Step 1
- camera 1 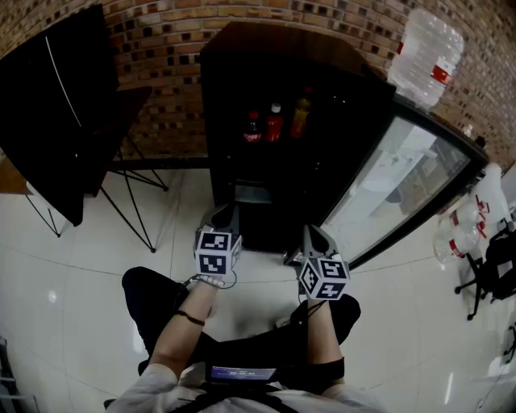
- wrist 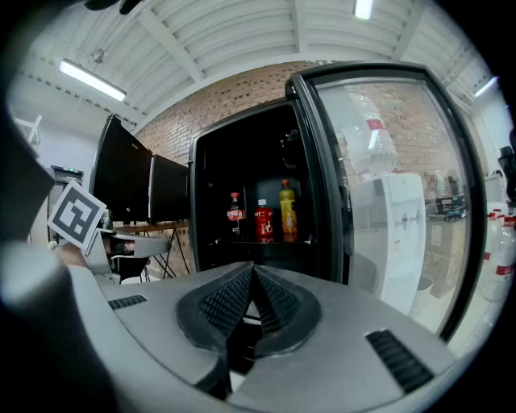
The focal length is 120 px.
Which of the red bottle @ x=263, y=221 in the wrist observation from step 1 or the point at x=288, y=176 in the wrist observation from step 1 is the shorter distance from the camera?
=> The red bottle @ x=263, y=221 in the wrist observation from step 1
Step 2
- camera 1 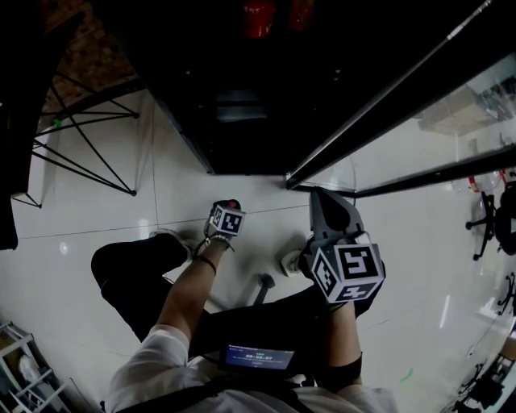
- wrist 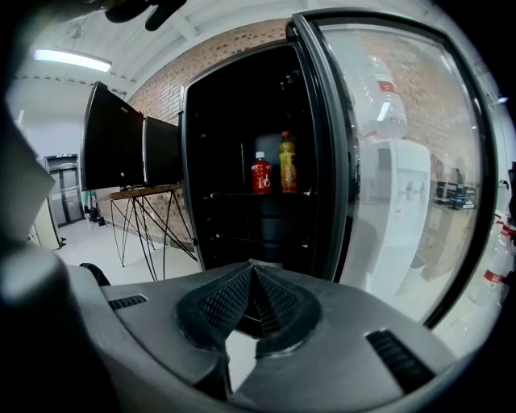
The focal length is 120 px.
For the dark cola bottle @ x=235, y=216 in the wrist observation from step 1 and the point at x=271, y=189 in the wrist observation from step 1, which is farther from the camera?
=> The point at x=271, y=189 in the wrist observation from step 1
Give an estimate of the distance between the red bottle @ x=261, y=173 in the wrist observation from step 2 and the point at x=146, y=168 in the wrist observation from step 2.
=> 825 millimetres
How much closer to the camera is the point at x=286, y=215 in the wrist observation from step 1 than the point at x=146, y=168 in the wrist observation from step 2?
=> 184 millimetres
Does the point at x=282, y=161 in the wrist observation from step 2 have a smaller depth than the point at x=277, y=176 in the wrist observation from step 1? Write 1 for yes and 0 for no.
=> 1
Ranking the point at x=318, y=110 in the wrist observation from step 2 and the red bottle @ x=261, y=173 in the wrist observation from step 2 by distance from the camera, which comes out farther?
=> The red bottle @ x=261, y=173 in the wrist observation from step 2
